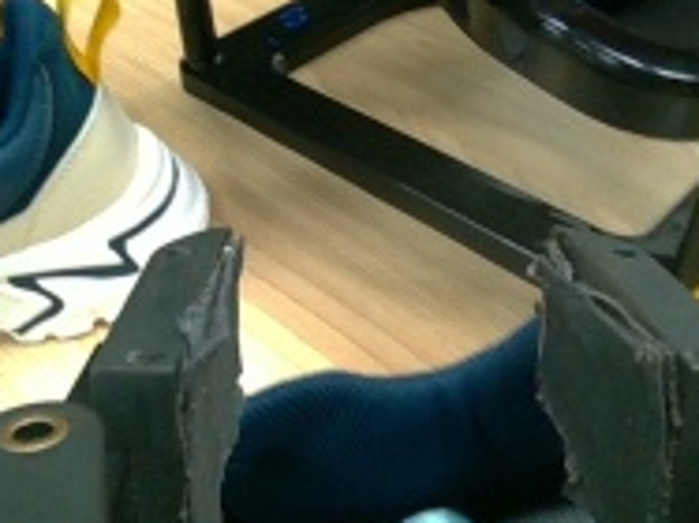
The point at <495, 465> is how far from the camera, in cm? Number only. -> 17.2
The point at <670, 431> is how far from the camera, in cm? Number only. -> 7.6
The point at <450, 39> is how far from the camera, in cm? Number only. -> 41.5
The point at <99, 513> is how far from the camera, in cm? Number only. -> 6.0
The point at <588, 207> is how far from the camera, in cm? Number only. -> 32.0
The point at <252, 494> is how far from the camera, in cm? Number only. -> 16.1
